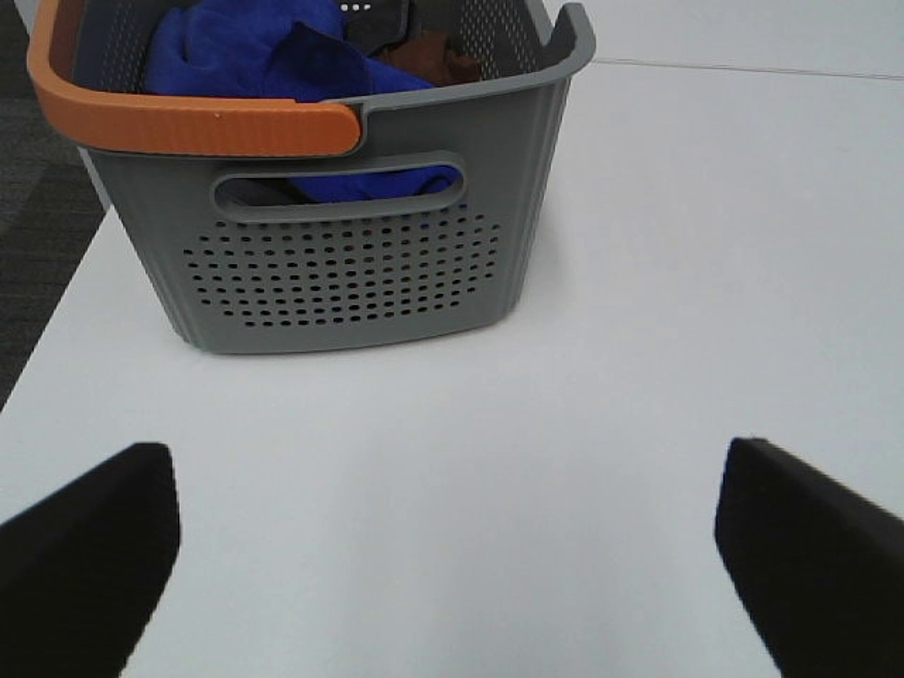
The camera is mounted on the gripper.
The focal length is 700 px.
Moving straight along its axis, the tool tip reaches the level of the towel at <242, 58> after 42.1 centimeters.
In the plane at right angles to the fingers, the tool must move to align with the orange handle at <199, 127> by 10.2 centimeters to the left and 3.9 centimeters up.
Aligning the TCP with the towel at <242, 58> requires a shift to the left.
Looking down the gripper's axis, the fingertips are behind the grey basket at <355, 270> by 26.9 centimeters.
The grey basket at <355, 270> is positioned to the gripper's left.
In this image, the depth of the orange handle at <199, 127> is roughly 29.5 centimeters.
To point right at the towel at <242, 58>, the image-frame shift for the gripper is up.
